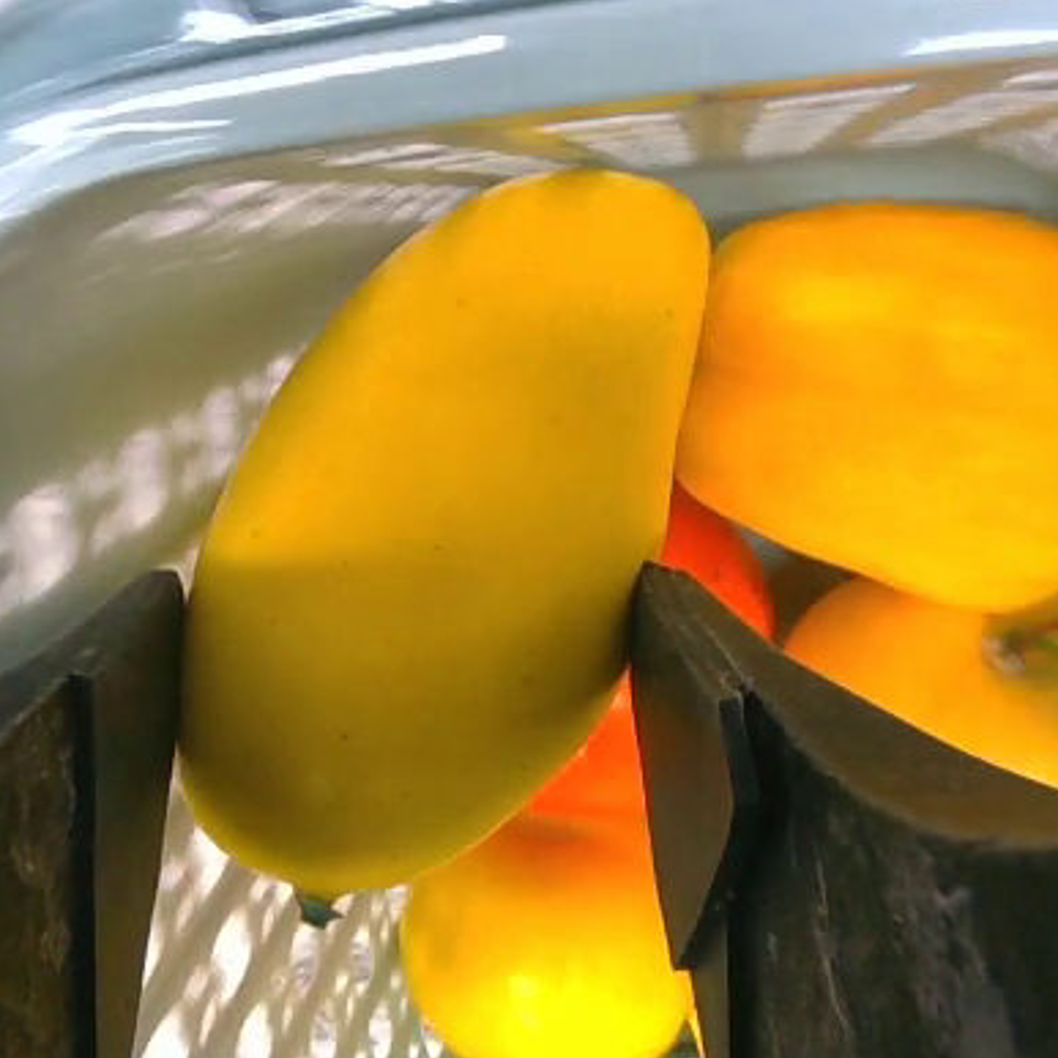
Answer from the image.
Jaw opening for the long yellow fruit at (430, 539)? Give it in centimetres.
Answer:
5.4
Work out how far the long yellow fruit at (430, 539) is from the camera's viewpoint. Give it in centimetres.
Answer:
12.9
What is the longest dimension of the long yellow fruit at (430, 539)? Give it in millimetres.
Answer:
102
